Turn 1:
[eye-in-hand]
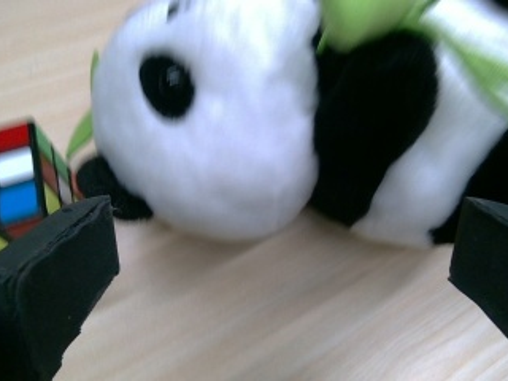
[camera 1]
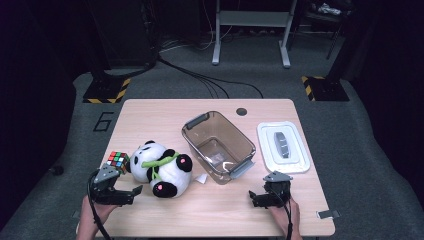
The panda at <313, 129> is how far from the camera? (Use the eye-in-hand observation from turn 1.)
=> ~13.5 cm.
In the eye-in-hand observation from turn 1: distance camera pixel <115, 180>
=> ~15.8 cm.
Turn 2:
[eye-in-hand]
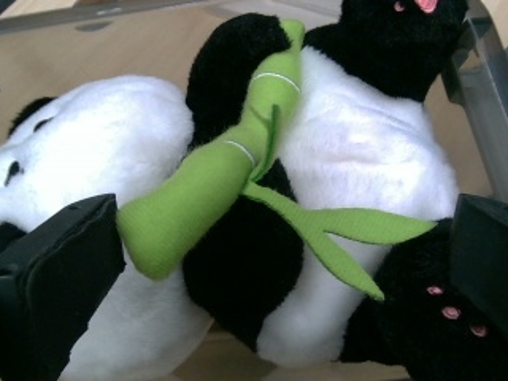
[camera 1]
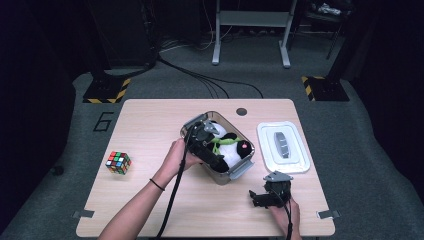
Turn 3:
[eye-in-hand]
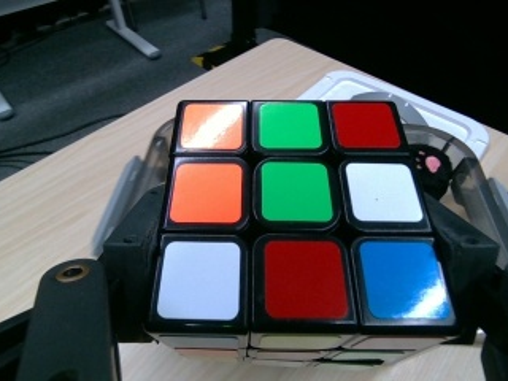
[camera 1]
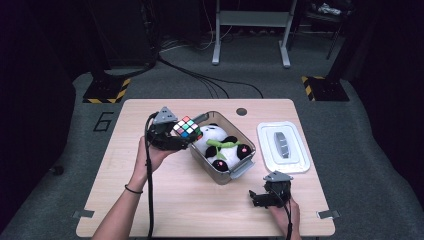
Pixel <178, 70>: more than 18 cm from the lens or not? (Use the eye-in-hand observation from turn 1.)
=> Nope.
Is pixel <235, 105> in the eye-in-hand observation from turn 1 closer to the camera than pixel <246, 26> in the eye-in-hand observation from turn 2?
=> Yep.
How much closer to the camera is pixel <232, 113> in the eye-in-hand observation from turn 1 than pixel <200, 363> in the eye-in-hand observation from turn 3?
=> 15.1 cm.
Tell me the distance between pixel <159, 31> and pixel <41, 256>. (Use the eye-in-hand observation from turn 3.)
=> ~199.3 cm.
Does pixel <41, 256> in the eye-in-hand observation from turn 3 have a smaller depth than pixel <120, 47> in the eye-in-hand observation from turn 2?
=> Nope.
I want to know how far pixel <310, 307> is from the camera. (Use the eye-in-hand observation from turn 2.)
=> ~13.0 cm.
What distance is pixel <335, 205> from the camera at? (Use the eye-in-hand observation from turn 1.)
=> ~16.0 cm.
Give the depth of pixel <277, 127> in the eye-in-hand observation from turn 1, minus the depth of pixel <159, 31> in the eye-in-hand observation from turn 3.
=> -189.5 cm.
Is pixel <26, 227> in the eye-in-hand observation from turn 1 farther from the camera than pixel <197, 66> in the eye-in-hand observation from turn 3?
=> Nope.
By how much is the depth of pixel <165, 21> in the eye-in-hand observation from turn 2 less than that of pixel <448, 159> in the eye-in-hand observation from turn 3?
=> 9.7 cm.
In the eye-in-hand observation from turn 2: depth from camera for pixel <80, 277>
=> ~7.3 cm.
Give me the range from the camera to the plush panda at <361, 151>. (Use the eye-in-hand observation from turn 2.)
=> ~13.6 cm.
